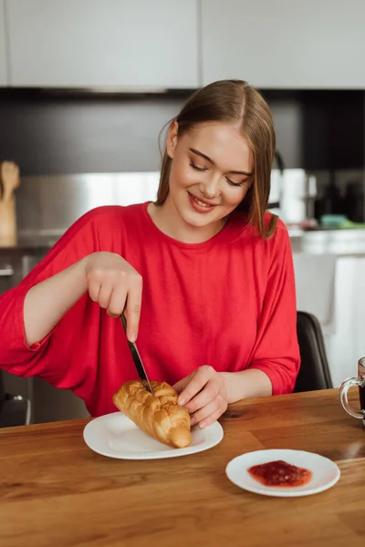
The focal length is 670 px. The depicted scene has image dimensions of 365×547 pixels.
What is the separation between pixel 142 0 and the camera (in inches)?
122

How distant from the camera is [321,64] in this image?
3375mm

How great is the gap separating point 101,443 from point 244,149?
25.8 inches

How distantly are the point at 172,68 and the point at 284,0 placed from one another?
0.66m

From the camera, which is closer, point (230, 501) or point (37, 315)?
point (230, 501)

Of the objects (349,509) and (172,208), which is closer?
(349,509)

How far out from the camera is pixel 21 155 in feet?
11.1

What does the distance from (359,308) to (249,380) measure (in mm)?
1906

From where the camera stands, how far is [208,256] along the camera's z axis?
1527 millimetres

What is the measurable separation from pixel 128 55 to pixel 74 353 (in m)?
2.07

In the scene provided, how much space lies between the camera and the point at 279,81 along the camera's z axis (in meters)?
3.34

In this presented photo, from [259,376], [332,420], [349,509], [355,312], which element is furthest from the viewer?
[355,312]

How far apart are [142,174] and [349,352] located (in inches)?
54.8

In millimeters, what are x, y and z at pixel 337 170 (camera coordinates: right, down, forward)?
(872, -584, 3771)

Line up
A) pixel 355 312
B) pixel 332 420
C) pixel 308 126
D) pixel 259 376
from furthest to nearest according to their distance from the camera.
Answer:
pixel 308 126 → pixel 355 312 → pixel 259 376 → pixel 332 420

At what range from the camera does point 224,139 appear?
1.31m

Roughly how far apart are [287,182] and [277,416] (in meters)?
2.76

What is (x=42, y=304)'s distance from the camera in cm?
118

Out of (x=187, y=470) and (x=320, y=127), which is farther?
(x=320, y=127)

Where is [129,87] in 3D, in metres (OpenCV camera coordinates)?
(-0.26, -0.89, 3.21)

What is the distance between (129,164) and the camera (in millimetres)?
3521

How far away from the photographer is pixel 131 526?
0.73 m

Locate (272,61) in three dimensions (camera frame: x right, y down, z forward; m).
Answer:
(0.44, -1.05, 3.30)
